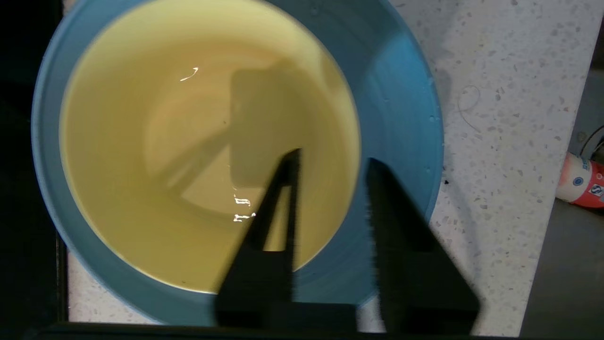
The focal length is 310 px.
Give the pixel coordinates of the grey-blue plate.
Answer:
(401, 94)

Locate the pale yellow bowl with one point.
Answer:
(188, 141)

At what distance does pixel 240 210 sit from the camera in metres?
0.172
